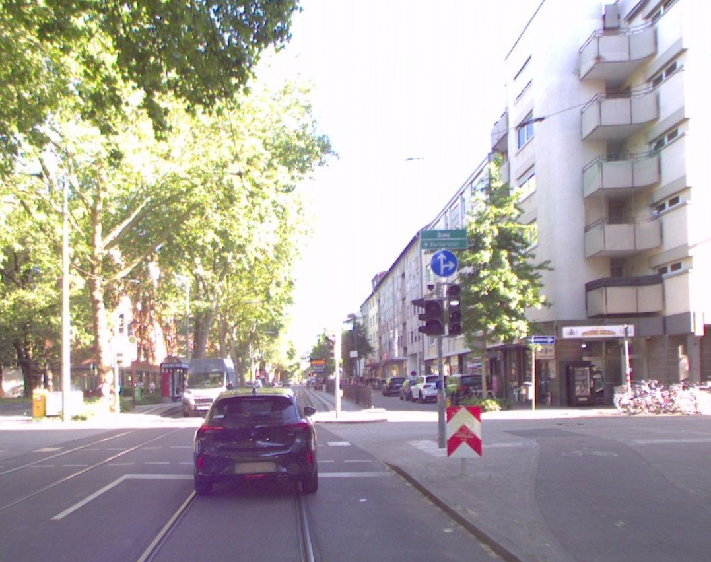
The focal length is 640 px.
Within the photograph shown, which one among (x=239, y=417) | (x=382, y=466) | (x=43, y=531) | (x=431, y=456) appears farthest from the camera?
(x=431, y=456)

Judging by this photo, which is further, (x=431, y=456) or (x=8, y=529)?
(x=431, y=456)

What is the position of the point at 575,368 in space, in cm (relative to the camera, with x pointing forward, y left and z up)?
(2982, -951, -398)

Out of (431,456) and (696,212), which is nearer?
(431,456)

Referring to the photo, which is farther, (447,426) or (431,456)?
(431,456)

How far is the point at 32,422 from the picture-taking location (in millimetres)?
24728

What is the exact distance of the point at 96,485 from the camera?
29.3 ft

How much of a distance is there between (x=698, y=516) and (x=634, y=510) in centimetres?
56

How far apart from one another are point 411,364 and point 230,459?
214ft

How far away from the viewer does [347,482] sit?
30.1 feet

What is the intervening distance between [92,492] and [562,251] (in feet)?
88.6

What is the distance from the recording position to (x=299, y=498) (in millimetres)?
8116

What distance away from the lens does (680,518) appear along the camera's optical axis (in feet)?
21.2

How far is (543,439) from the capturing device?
572 inches

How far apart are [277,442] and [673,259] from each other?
2534cm

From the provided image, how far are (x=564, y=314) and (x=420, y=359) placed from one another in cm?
3551

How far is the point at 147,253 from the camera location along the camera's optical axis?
99.4ft

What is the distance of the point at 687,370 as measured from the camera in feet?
93.9

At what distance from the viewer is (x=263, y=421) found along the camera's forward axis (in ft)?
26.1

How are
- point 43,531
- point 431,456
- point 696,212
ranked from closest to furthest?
point 43,531
point 431,456
point 696,212

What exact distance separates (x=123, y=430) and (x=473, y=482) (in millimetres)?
14463

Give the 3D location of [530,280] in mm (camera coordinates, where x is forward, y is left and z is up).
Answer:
(29282, -7293, -170)

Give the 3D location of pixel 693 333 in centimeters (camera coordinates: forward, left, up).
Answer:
(2756, -1311, -226)
